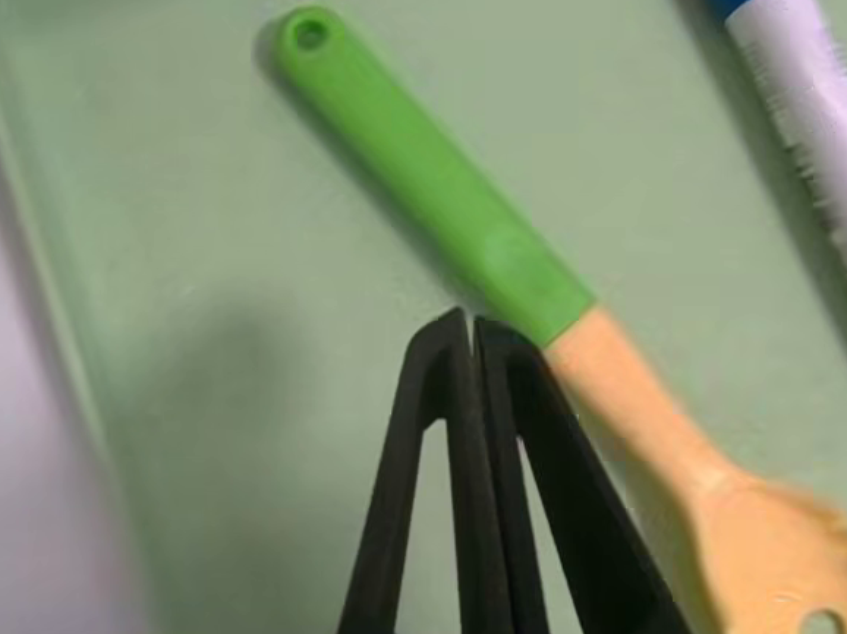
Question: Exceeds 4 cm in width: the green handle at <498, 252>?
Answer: No

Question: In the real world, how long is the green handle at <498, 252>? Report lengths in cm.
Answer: 7.9

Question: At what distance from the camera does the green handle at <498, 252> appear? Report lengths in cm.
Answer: 17.5

